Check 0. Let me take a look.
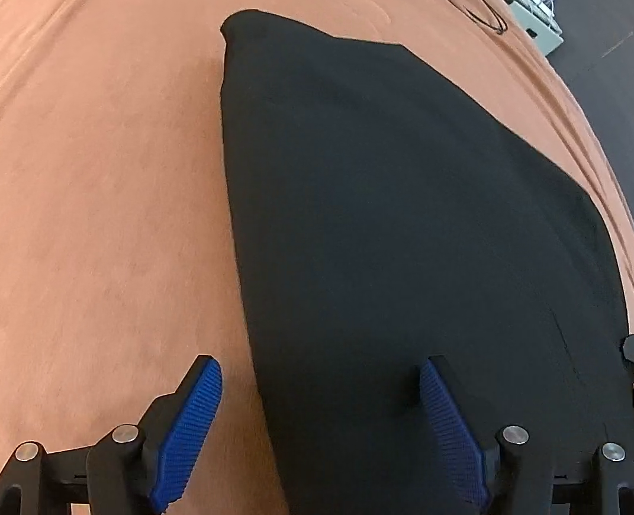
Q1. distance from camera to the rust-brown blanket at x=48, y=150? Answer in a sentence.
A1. Measured from the camera, the rust-brown blanket at x=48, y=150 is 12.1cm away.

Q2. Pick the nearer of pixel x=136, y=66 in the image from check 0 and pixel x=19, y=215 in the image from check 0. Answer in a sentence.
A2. Between pixel x=136, y=66 in the image from check 0 and pixel x=19, y=215 in the image from check 0, the lens is nearest to pixel x=19, y=215 in the image from check 0.

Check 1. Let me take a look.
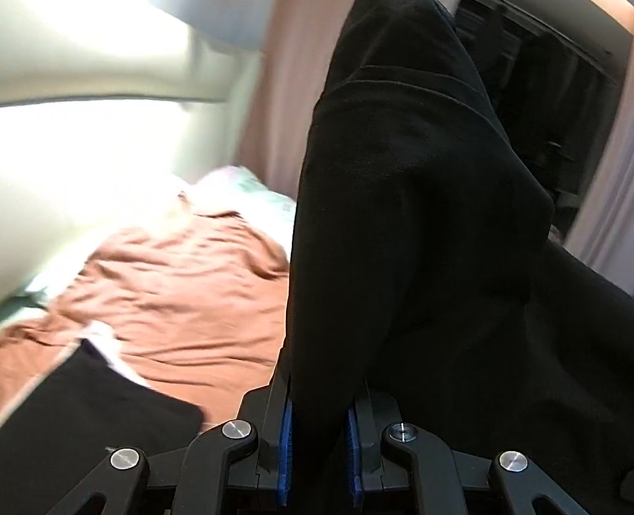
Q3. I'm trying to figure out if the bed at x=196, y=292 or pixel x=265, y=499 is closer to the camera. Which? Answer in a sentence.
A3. Between the bed at x=196, y=292 and pixel x=265, y=499, the one closer to the camera is pixel x=265, y=499.

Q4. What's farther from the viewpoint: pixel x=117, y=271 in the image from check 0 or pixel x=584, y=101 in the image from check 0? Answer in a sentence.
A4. Looking at pixel x=117, y=271 in the image from check 0 and pixel x=584, y=101 in the image from check 0, the one further back is pixel x=584, y=101 in the image from check 0.

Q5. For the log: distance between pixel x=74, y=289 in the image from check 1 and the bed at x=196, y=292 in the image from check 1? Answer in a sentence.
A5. The distance from pixel x=74, y=289 in the image from check 1 to the bed at x=196, y=292 in the image from check 1 is 26.1cm.

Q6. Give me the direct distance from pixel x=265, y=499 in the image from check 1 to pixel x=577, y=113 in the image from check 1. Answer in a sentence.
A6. The distance from pixel x=265, y=499 in the image from check 1 to pixel x=577, y=113 in the image from check 1 is 221.0cm.

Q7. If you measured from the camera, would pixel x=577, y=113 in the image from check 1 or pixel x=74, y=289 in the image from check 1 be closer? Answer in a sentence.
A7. Of pixel x=577, y=113 in the image from check 1 and pixel x=74, y=289 in the image from check 1, nearest the camera position is pixel x=74, y=289 in the image from check 1.

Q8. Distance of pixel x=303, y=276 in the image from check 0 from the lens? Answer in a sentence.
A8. Seen from the camera, pixel x=303, y=276 in the image from check 0 lies at a depth of 12.8cm.

